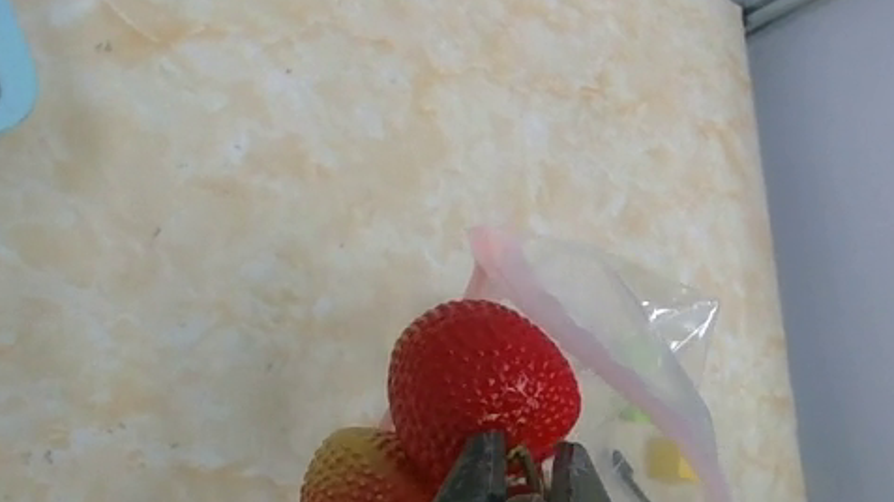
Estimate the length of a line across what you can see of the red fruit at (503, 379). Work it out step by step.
Physical size: about 3.7 cm
Edge pixels: (389, 398), (570, 368)
Size in the image = sqrt((570 - 389)^2 + (398 - 368)^2) = 183 px
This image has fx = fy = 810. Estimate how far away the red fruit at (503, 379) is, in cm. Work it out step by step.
Distance from the camera = focal length * physical size / size in the image = 810 * 3.7 / 183 = 16.4 cm
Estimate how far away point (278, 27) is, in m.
0.404
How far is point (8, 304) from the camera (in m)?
0.297
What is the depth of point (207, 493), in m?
0.335
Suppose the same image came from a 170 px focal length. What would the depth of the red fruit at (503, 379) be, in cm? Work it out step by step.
Distance from the camera = focal length * physical size / size in the image = 170 * 3.7 / 183 = 3.4 cm
